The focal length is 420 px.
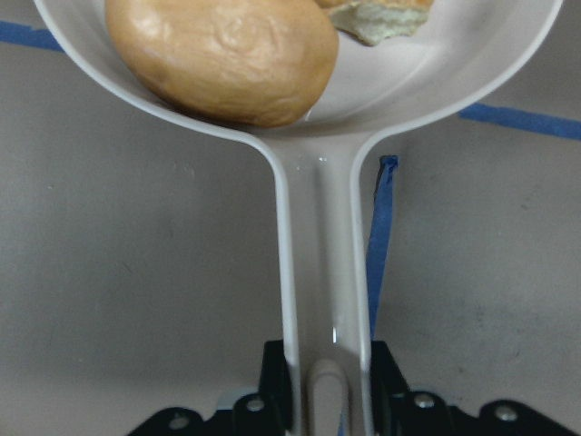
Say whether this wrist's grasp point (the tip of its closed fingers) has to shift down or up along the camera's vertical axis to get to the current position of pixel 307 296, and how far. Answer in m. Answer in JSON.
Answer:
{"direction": "up", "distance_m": 0.031}

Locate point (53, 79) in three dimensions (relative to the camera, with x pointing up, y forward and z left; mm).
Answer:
(69, 207, 118)

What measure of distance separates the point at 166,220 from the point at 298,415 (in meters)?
0.117

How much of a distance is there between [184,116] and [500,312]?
18.3cm

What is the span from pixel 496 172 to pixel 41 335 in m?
0.244

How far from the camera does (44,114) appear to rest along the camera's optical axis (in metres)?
0.206

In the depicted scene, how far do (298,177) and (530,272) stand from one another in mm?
149

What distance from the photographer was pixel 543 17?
0.157m

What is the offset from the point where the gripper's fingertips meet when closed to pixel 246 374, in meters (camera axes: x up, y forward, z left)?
(-0.020, 0.051, 0.036)

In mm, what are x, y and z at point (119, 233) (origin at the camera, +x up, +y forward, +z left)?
(-7, 208, 86)

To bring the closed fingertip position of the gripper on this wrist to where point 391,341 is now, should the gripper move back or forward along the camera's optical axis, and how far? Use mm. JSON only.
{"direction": "forward", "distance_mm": 56}

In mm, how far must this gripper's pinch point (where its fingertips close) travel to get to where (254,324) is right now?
61

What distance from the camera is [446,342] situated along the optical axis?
0.217 meters

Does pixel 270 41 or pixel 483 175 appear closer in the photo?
pixel 270 41

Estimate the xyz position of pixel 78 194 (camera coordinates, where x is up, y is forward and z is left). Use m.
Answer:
(0.012, 0.207, 0.106)

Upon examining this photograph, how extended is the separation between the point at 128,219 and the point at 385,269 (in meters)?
0.132

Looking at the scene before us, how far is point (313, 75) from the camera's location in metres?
0.171

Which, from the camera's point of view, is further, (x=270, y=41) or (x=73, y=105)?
(x=73, y=105)

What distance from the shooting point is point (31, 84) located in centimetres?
20.6

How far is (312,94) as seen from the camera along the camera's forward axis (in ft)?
0.579

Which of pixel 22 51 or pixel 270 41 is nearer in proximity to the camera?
pixel 270 41

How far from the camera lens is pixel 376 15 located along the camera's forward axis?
0.191 m

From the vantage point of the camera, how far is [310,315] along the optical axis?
0.473ft

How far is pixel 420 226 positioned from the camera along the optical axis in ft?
0.712

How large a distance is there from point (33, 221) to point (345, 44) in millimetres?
174
